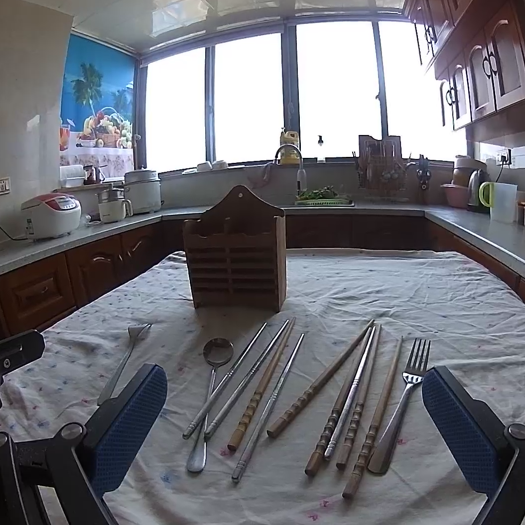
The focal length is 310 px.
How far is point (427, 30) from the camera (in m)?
1.210
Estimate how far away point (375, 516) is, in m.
0.139
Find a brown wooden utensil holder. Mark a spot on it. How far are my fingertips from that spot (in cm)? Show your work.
Where the fingertips would meet: at (295, 361), depth ≈ 12.9 cm
Brown wooden utensil holder: at (235, 248), depth ≈ 43.3 cm
Forward = object depth − fingertip depth = 43.3 − 12.9 = 30.4 cm
Right of the fingertips ≈ -8.3 cm
Down from the fingertips ≈ -7.7 cm
Distance = √(forward² + right² + down²) = √(30.4² + (-8.3)² + (-7.7)²) = 32.4 cm
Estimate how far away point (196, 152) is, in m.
2.231
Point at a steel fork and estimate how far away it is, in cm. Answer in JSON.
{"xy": [417, 361], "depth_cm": 30.2}
